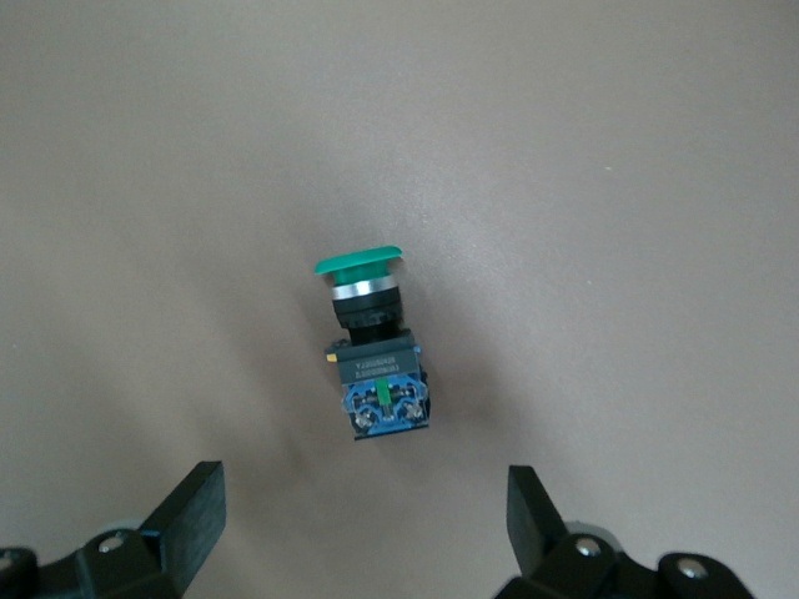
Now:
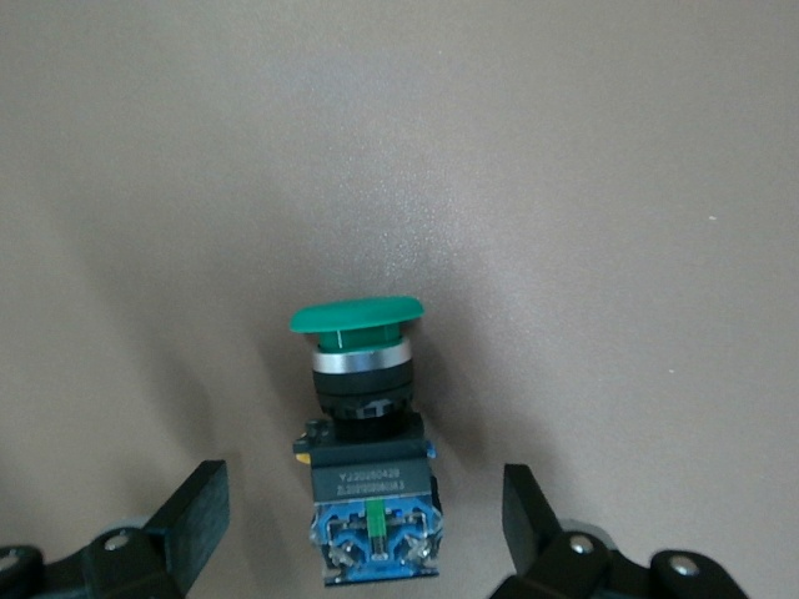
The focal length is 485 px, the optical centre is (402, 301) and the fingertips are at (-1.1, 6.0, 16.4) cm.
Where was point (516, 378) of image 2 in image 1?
[477, 298]
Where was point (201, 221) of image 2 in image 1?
[246, 212]
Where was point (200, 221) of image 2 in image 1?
[245, 212]
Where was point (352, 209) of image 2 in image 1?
[349, 191]
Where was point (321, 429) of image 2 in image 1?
[342, 343]
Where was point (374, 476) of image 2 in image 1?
[378, 363]
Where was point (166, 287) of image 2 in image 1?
[227, 261]
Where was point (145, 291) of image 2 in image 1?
[213, 265]
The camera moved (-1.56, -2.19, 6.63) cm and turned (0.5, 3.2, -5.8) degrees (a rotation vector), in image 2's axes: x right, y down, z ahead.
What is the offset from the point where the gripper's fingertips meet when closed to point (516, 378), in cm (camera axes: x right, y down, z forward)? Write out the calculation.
Same point in image 1: (477, 298)
Lens distortion: small
Corrected for the turn = (477, 298) rotated by (-0.5, -3.2, 5.8) degrees = (449, 308)
Shift in y = 308 - 378 = -70 px
Pixels from centre = 308 - 301 = 7 px
Depth = (focal length * move down - pixels from centre * move ahead) / shift = (485 * (-2.19) - 7 * 6.63) / (-70) = (-1062.15 - 46.41) / (-70) = -1108.56 / (-70) = 15.8 cm
Right of the camera = (x - centre x) * depth / focal length = (516 - 402) * 15.8 / 485 = 3.7 cm
Down from the camera = (y - centre y) * depth / focal length = (378 - 301) * 15.8 / 485 = 2.5 cm
From the fingertips = (right, down, depth) - fingertips = (3.7, 2.5, 15.8) - (-1.1, 6.0, 16.4) = (4.8, -3.5, -0.6) cm
Between the fingers? no
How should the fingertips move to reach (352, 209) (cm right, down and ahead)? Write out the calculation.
Same point in image 1: (349, 191)
Lens distortion: small
Corrected for the turn = (349, 191) rotated by (-0.5, -3.2, 5.8) degrees = (333, 188)
Shift in y = 188 - 209 = -21 px
Pixels from centre = 188 - 301 = -113 px
Depth = (focal length * move down - pixels from centre * move ahead) / shift = (485 * (-2.19) - (-113) * 6.63) / (-21) = (-1062.15 - (-749.19)) / (-21) = -312.96 / (-21) = 14.9 cm
Right of the camera = (x - centre x) * depth / focal length = (352 - 402) * 14.9 / 485 = -1.5 cm
Down from the camera = (y - centre y) * depth / focal length = (209 - 301) * 14.9 / 485 = -2.8 cm
From the fingertips = (right, down, depth) - fingertips = (-1.5, -2.8, 14.9) - (-1.1, 6.0, 16.4) = (-0.4, -8.8, -1.5) cm
Between the fingers? no
